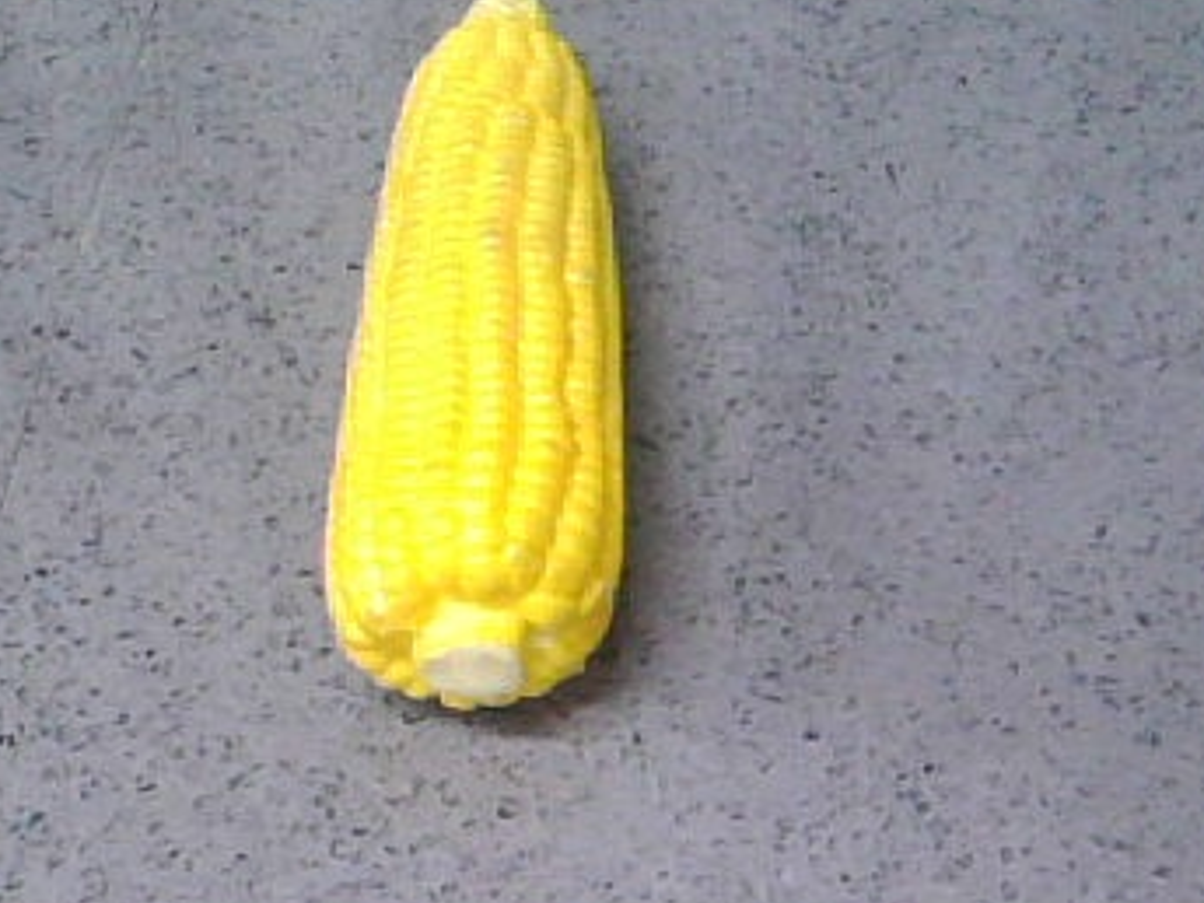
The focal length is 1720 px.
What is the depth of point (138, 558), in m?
0.325
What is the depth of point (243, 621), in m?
0.317
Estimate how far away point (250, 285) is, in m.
0.367
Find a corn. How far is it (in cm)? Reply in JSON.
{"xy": [481, 460], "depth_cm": 27.8}
